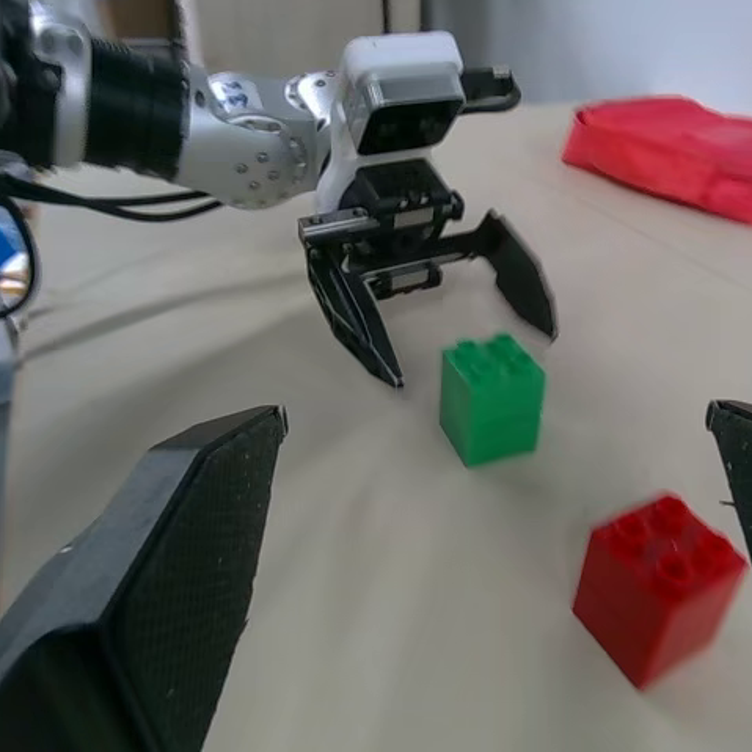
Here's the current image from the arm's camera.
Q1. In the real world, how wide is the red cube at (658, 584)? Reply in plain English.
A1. Just about 1.8 in.

